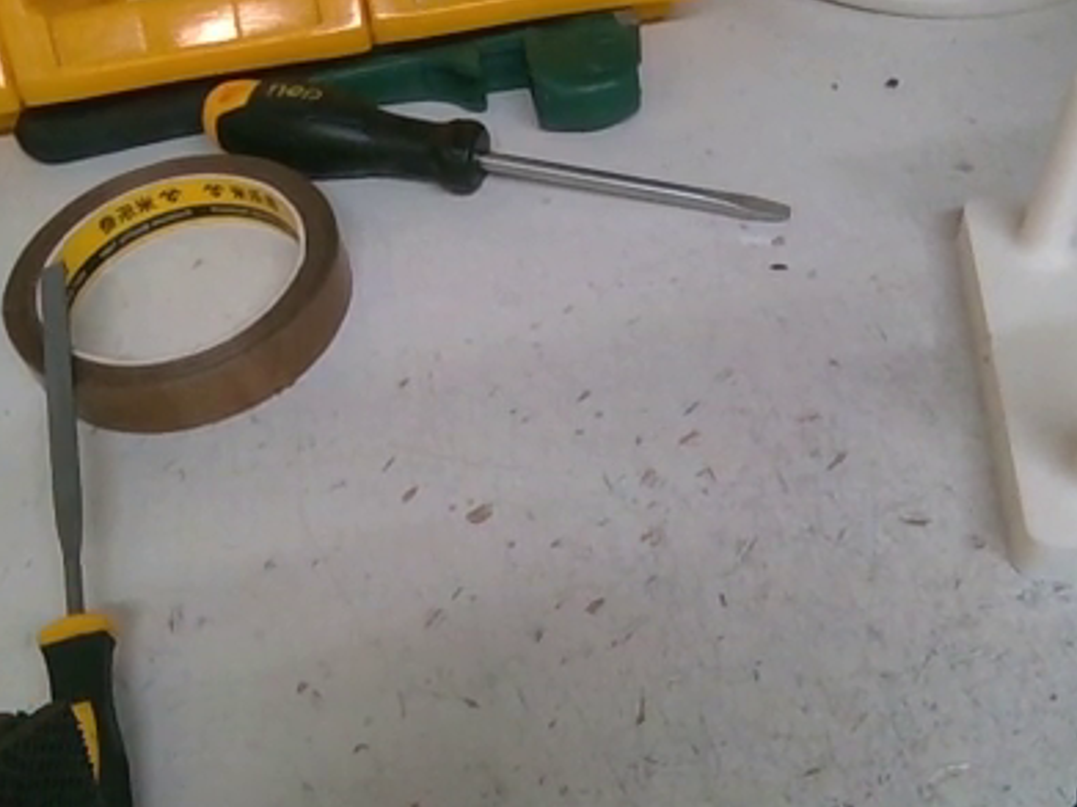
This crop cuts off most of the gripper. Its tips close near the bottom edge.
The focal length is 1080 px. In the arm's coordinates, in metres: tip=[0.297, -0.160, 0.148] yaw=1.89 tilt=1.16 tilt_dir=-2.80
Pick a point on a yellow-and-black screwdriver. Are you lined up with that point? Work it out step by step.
Yellow-and-black screwdriver: pixel (78, 643)
Where the gripper would land if lowered vertically: below the image
Gap right in the image ≈ -0.128 m
Gap up in the image ≈ 0.083 m
Image right, in the arm's axes = (cos(yaw), sin(yaw)) = (cos(1.89), sin(1.89)) = (-0.314, 0.949)
Image up, in the arm's axes = (-sin(yaw), cos(yaw)) = (-0.949, -0.314)
Move = gap right × image right + gap up × image up = -0.128 × (-0.314, 0.949) + 0.083 × (-0.949, -0.314) = (-0.039, -0.148) m
Goal = tip + move = (0.297, -0.160) + (-0.039, -0.148) = (0.258, -0.308) m
Distance to move = √((-0.039)² + (-0.148)²) = 0.153 m
Lined up (within 0.02 m)? 0.153 ≥ 0.02, so no
